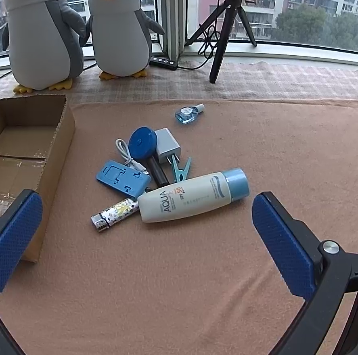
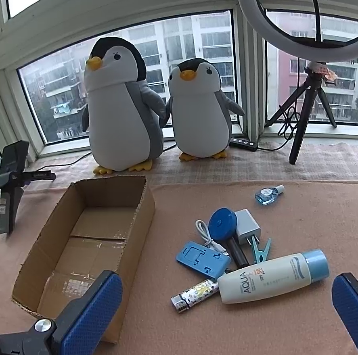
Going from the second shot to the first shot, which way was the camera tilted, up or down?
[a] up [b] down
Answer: b
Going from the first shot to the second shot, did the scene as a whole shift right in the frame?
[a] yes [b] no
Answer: a
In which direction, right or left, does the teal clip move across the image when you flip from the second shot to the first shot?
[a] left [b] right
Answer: a
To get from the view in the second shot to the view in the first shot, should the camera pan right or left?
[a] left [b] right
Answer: b
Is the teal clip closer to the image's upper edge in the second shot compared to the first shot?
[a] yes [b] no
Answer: b
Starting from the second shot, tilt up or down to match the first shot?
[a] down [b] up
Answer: a
